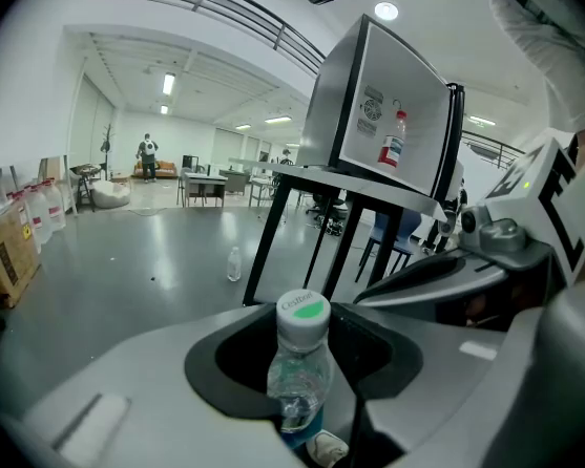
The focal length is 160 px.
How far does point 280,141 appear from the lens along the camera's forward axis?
527.5 centimetres

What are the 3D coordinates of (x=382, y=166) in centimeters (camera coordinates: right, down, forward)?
(28.4, -21.3, 43.3)

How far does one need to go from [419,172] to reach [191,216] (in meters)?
2.36

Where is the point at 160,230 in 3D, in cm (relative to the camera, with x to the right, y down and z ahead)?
(-140.3, -2.6, 143.0)

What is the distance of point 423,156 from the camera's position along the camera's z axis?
43.5 cm

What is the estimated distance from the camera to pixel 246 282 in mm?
1052

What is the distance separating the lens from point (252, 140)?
17.628 feet

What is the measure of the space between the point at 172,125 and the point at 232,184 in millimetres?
3761

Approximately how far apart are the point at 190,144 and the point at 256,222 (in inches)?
230.11

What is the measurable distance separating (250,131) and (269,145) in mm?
871

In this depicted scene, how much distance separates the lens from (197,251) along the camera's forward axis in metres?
1.26

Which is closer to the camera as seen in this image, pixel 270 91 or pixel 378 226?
pixel 378 226

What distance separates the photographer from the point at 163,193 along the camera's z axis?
350.3 centimetres

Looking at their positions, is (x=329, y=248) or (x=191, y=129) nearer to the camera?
(x=329, y=248)

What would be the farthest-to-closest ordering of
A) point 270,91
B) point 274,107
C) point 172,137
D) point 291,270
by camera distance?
point 172,137
point 274,107
point 270,91
point 291,270

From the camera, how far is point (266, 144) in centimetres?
553.5

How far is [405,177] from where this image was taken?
0.51 m
